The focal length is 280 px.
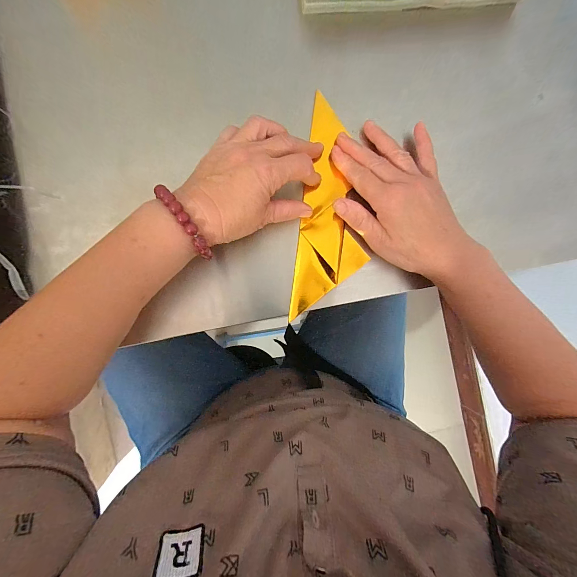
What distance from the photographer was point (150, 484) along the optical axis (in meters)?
0.217

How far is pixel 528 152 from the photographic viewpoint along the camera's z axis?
32.4 centimetres

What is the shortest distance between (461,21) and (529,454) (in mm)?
457

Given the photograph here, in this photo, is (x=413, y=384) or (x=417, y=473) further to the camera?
(x=413, y=384)

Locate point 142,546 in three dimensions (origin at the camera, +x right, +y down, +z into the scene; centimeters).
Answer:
(-9.5, 16.7, 18.3)

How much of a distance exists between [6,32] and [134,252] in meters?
0.311

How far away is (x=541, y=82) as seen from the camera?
12.60 inches

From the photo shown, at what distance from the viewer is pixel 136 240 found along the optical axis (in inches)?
8.39

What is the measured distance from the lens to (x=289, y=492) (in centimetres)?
21.3

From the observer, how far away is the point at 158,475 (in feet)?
0.737

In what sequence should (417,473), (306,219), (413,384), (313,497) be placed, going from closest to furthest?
(313,497) → (417,473) → (306,219) → (413,384)

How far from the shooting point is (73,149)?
28.2cm

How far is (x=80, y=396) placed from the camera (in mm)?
228

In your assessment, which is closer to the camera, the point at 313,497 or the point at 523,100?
the point at 313,497

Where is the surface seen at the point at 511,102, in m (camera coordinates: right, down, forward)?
(0.252, -0.210, 0.320)

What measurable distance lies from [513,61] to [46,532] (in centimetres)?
58.5

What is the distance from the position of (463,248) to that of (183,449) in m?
0.309

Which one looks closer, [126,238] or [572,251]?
[126,238]

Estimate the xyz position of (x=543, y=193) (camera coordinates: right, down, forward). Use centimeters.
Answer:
(29.0, -10.8, 32.2)

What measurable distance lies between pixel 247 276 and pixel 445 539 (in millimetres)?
363

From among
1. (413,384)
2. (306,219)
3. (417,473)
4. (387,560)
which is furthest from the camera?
(413,384)

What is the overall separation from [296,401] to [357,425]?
0.071 metres

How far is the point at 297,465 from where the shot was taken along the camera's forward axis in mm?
228
